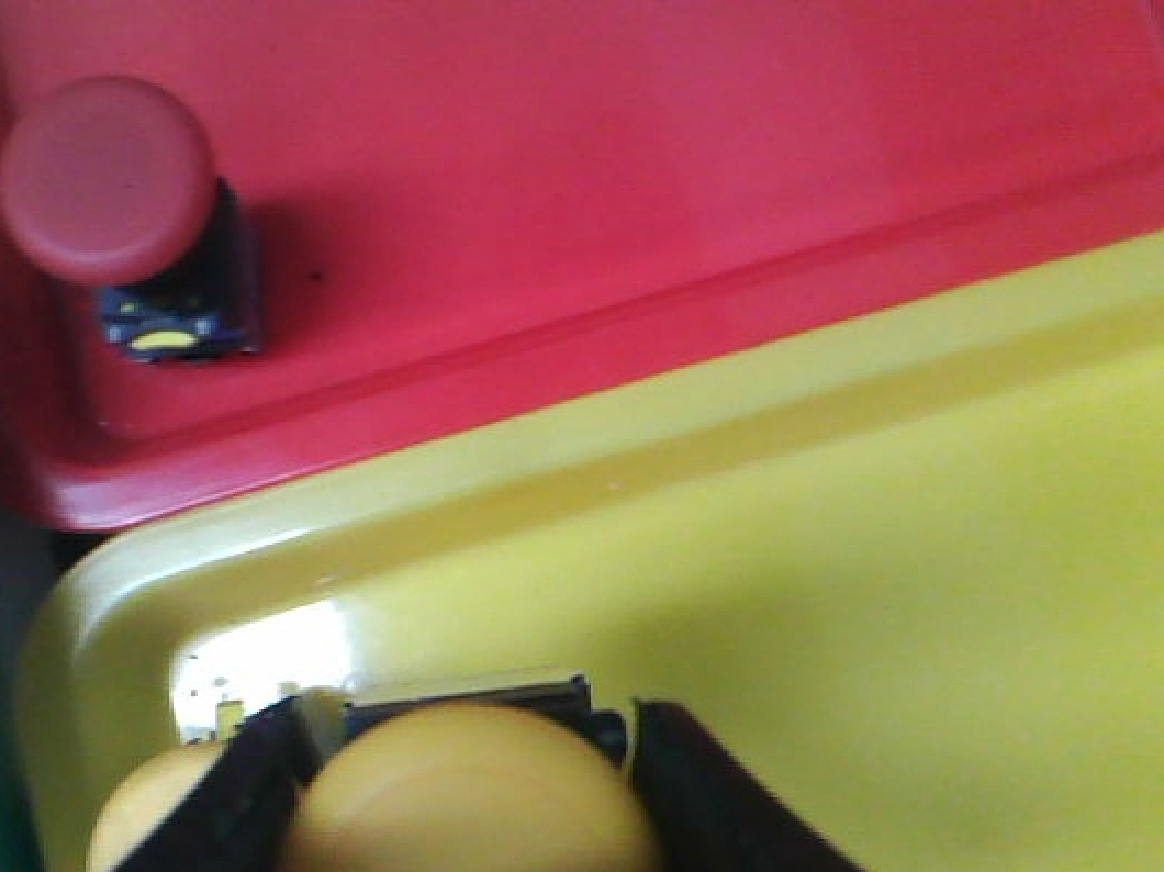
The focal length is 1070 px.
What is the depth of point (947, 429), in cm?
27.0
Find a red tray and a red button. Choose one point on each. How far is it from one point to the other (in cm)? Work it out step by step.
Red tray: pixel (521, 207), depth: about 28.0 cm
Red button: pixel (106, 181), depth: about 20.3 cm
Gap in the image plane: about 8.3 cm
Depth gap = 28.0 - 20.3 = 7.7 cm
Distance = sqrt(gap in the image plane^2 + depth gap^2) = sqrt(8.3^2 + 7.7^2) = 11.3 cm
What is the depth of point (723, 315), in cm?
24.5
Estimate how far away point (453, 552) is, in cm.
26.6
